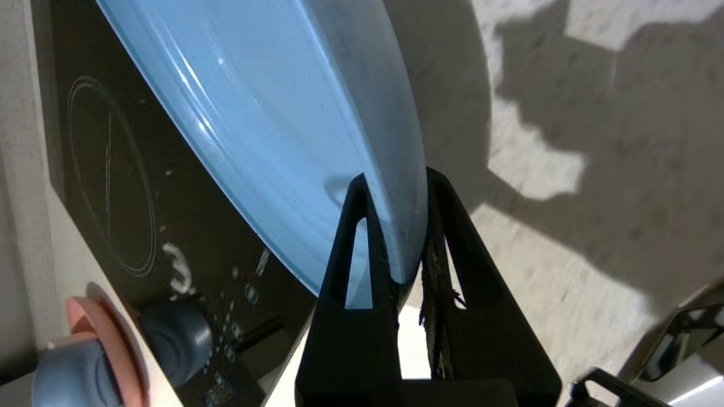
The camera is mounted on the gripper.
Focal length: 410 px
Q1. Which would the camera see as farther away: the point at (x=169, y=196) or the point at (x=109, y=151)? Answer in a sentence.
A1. The point at (x=109, y=151), it's more distant.

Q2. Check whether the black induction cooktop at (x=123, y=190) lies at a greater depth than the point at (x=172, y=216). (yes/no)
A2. yes

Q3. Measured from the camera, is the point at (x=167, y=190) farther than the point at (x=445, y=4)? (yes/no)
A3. yes

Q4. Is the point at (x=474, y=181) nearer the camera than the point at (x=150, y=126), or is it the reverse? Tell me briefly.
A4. the point at (x=474, y=181)

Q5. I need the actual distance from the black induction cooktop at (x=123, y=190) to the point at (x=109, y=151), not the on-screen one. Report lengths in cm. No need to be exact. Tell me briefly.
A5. Around 4 centimetres.

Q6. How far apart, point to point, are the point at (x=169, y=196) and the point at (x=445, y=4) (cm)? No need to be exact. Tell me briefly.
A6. Around 29 centimetres, point to point.

